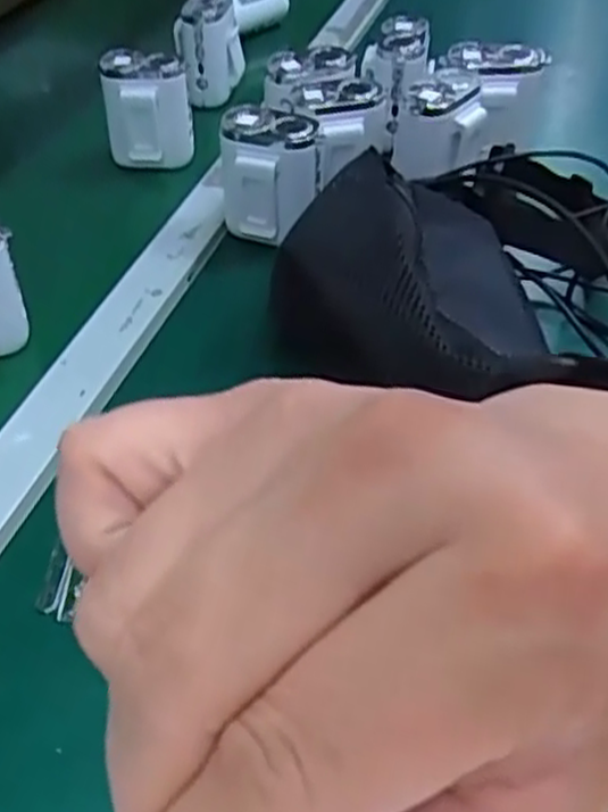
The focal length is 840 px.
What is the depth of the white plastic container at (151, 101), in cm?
66.8
